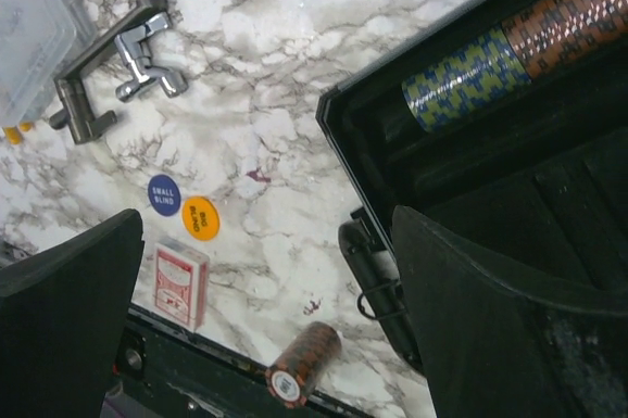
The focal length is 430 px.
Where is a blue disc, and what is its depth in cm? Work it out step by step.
Position in the image: (163, 190)
Edge pixels: (164, 175), (164, 215)
Span in pixels = 215 - 175 = 40 px
True span ~ 4.6 cm
Distance from the camera = focal length * true span / span in pixels = 430 * 4.6 / 40 = 49.4 cm
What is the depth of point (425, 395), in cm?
36.0
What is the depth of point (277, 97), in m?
0.373
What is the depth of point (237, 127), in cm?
40.3
